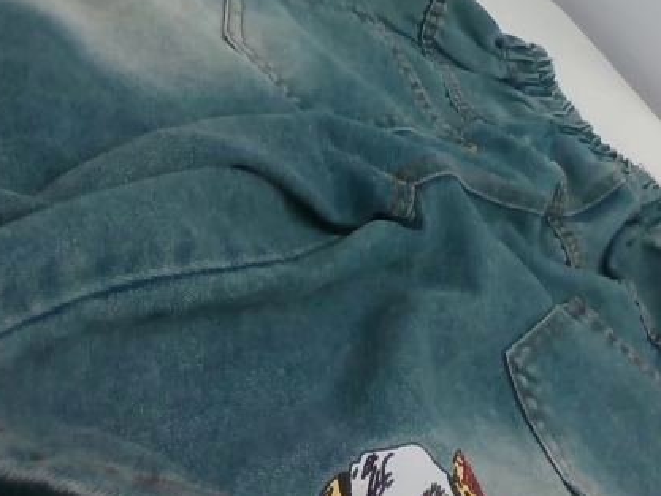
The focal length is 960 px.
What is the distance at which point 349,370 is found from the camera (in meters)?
0.313

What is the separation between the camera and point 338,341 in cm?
31.8

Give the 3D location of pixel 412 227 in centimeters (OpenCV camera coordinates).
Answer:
(3.1, -0.8, 36.1)

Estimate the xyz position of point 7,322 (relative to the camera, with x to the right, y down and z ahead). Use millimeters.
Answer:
(-77, 18, 229)

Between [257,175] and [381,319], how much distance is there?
6.8cm

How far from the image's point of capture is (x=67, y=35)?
13.45 inches

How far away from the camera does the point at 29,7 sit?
339mm

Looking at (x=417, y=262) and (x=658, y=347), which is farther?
(x=658, y=347)

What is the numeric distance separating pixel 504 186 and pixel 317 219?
0.449 ft

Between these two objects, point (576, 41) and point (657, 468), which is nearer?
point (657, 468)

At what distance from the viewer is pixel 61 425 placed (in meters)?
0.231

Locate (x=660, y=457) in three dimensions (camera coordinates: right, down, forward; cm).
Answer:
(13.5, 8.6, 40.9)

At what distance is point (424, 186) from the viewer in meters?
0.368

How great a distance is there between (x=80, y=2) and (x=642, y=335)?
0.996ft

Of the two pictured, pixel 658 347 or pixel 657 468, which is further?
pixel 658 347

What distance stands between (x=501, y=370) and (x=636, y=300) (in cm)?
14.9

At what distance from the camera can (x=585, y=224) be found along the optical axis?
0.507 m

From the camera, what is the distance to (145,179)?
0.277 m

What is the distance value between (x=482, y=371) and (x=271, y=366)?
10.5cm

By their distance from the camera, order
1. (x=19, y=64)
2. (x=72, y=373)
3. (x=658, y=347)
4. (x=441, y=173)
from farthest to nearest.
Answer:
(x=658, y=347) > (x=441, y=173) > (x=19, y=64) > (x=72, y=373)

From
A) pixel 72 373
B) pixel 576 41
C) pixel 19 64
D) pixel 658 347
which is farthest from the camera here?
pixel 576 41

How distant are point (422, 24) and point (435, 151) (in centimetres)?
18.8

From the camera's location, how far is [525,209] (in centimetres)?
45.4
